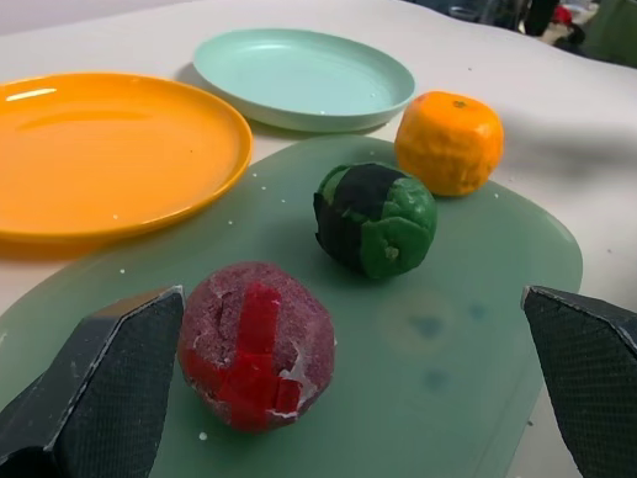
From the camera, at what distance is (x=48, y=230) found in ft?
0.736

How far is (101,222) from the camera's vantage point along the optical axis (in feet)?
0.846

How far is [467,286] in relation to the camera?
0.844 ft

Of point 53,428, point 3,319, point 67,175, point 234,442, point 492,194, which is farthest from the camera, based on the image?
point 492,194

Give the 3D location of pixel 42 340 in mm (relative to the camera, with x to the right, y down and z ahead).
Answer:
(-116, 43, 197)

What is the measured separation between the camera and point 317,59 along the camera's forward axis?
491mm

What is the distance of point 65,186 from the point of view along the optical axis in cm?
28.0

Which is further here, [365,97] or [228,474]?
[365,97]

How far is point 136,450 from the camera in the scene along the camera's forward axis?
0.239 ft

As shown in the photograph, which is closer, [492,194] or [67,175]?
[67,175]

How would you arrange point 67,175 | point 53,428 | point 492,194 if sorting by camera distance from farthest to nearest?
point 492,194 > point 67,175 > point 53,428

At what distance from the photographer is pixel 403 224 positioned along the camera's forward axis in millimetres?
222

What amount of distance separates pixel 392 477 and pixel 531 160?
0.304 metres

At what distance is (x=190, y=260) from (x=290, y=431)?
107 mm

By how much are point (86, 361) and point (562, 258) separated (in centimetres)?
28.8

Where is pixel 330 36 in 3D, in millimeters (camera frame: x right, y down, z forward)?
(13, -209, 505)

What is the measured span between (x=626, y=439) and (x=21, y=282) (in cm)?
24.1

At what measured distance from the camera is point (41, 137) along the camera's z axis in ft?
1.048

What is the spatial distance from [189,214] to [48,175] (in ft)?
0.323

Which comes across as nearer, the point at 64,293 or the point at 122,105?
the point at 64,293

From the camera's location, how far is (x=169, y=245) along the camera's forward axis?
0.830 feet

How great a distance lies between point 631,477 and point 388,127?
0.362 m

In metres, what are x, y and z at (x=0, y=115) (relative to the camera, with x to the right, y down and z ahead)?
(-0.218, -0.085, 0.327)
